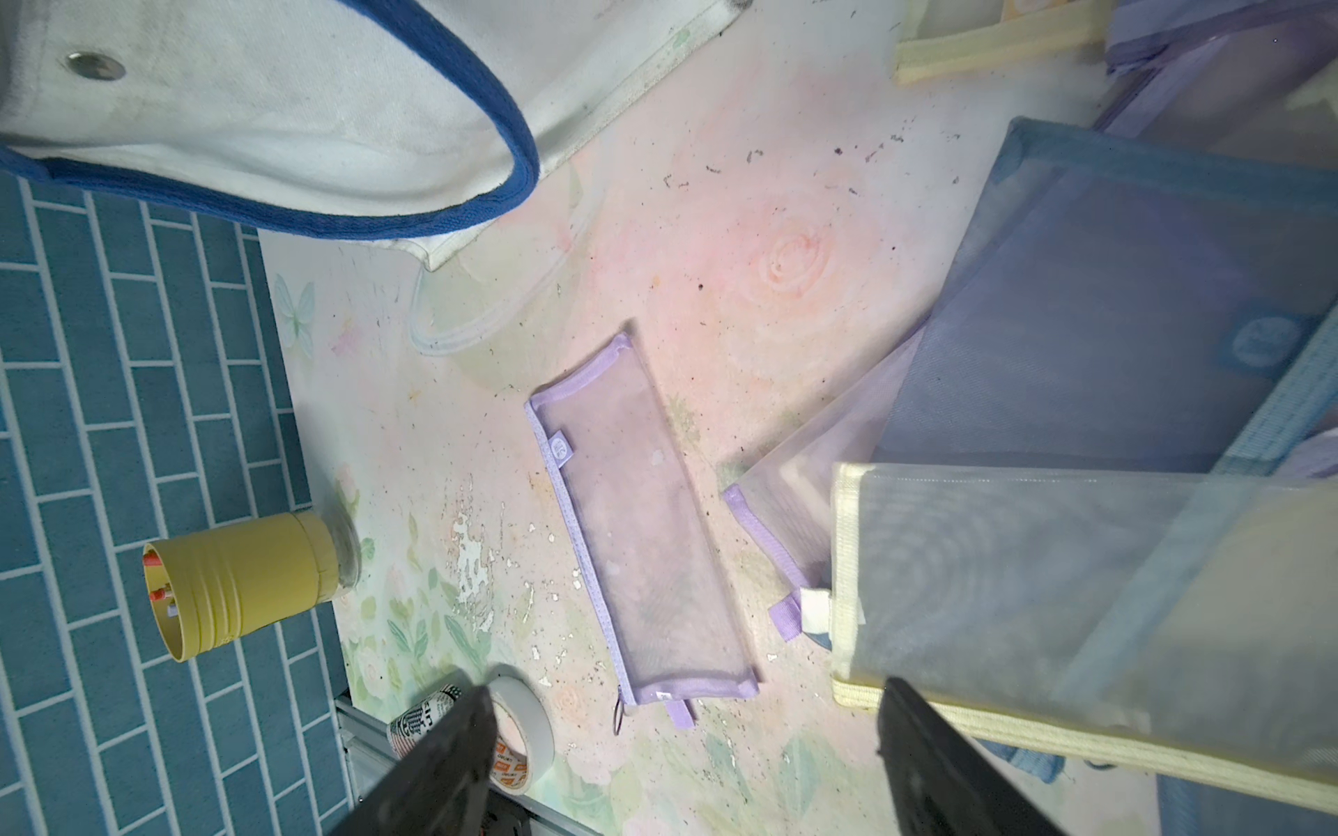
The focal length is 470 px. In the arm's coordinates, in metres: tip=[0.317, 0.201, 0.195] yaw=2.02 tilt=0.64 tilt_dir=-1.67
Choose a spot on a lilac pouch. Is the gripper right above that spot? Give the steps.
Lilac pouch: pixel (596, 416)
Going straight down, the gripper lands at: (848, 511)
Error right in the picture ≈ -0.185 m
Error up in the picture ≈ 0.025 m
Picture right, in the arm's axes = (cos(yaw), sin(yaw)) = (cos(2.02), sin(2.02)) = (-0.434, 0.901)
Picture up, in the arm's axes = (-sin(yaw), cos(yaw)) = (-0.901, -0.434)
Move = error right × picture right + error up × picture up = -0.185 × (-0.434, 0.901) + 0.025 × (-0.901, -0.434) = (0.058, -0.178) m
Target = tip + move = (0.317, 0.201) + (0.058, -0.178) = (0.375, 0.023) m
Distance to move = √(0.058² + (-0.178)²) = 0.187 m
Lined up (within 0.02 m)? 0.187 ≥ 0.02, so no
